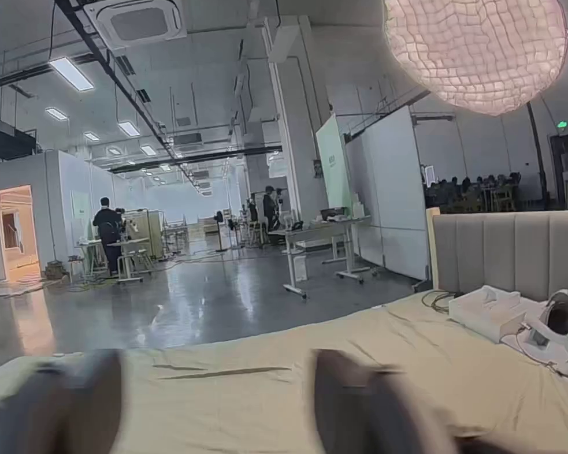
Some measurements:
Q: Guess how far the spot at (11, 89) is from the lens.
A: Around 498.3 centimetres.
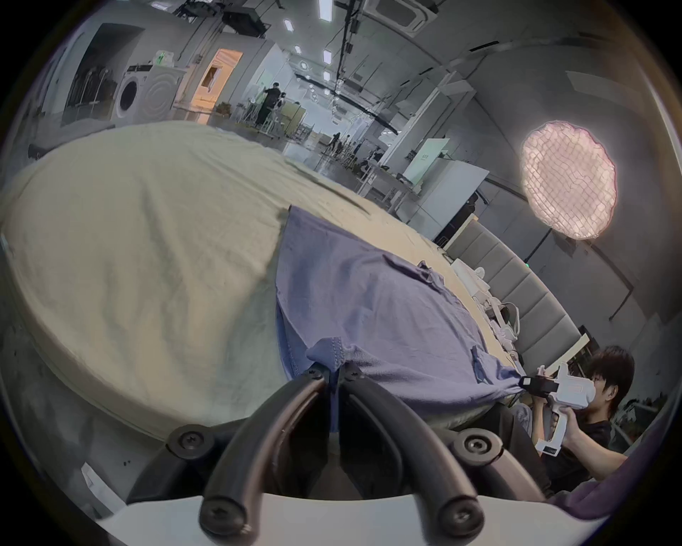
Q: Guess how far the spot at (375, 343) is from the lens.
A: Around 26.6 centimetres.
